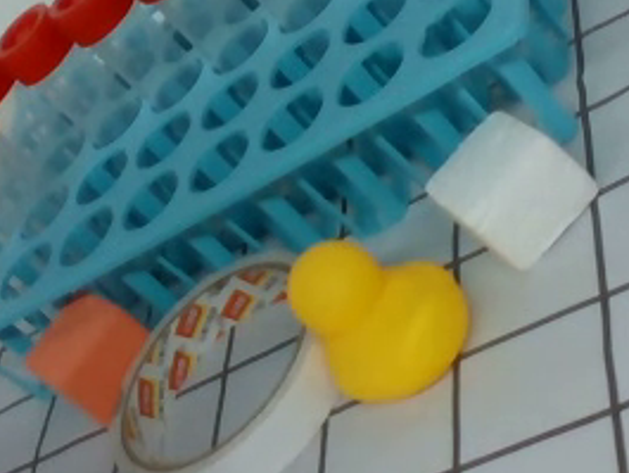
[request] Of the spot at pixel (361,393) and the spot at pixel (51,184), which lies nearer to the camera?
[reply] the spot at pixel (361,393)
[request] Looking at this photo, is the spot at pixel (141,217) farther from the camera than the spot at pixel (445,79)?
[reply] yes
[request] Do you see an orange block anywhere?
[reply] yes
